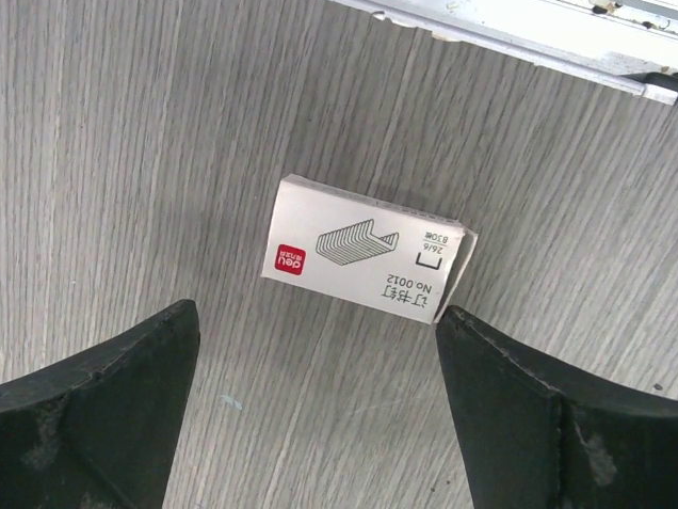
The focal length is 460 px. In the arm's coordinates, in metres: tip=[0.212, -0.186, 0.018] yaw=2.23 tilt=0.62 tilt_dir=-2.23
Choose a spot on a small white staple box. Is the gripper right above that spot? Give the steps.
Small white staple box: at (370, 252)
Spot straight below the gripper: (322, 303)
Error right in the picture ≈ 0.018 m
Error up in the picture ≈ 0.023 m
Picture right, in the arm's axes = (cos(yaw), sin(yaw)) = (cos(2.23), sin(2.23)) = (-0.612, 0.790)
Picture up, in the arm's axes = (-sin(yaw), cos(yaw)) = (-0.790, -0.612)
Move = error right · picture right + error up · picture up = 0.018 · (-0.612, 0.790) + 0.023 · (-0.790, -0.612) = (-0.029, 0.000) m
New position = tip + move = (0.212, -0.186) + (-0.029, 0.000) = (0.183, -0.186) m
Length of the move = √((-0.029)² + 0.000²) = 0.029 m
Lined up (within 0.02 m)? 0.029 ≥ 0.02, so no
